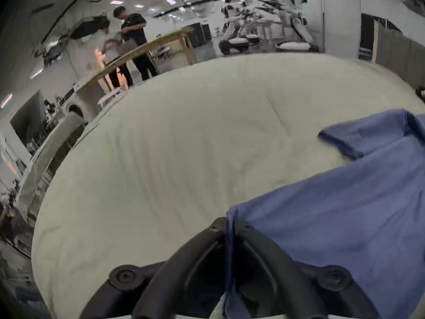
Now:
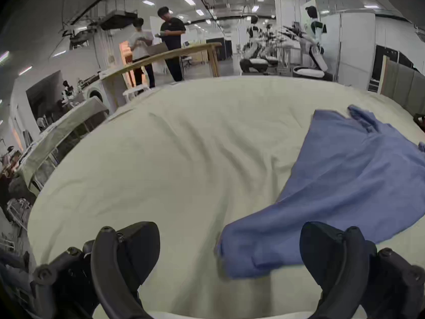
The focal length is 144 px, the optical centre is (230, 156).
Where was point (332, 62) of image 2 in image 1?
[316, 33]
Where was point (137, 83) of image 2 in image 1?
[115, 86]
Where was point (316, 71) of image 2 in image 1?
[301, 43]
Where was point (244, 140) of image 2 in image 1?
[196, 175]
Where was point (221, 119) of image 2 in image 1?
[172, 135]
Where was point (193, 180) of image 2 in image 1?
[133, 251]
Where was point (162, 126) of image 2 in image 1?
[112, 154]
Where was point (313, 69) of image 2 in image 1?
[297, 42]
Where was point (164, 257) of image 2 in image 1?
out of view
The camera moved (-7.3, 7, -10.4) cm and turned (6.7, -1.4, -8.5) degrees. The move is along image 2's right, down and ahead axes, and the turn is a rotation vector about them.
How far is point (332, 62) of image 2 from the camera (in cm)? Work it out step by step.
In image 1: (316, 33)
Lens distortion: too large to triangulate
Depth by eye ≈ 236.3 cm
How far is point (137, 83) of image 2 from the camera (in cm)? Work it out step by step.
In image 1: (115, 86)
Lens distortion: too large to triangulate
Depth by eye ≈ 213.6 cm
